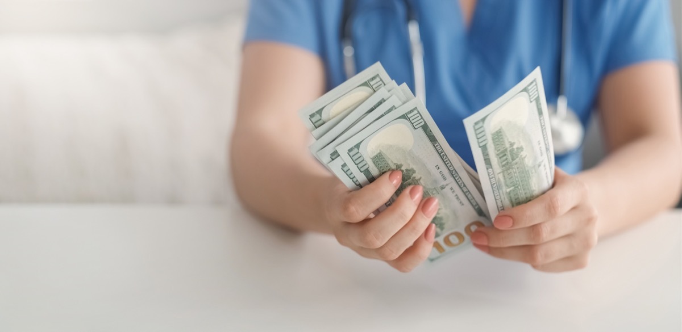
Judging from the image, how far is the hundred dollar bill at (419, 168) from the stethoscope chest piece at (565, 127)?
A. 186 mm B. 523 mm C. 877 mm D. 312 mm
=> D.
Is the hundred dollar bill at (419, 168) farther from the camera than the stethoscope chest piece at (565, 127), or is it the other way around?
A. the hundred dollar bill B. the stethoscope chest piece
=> B.
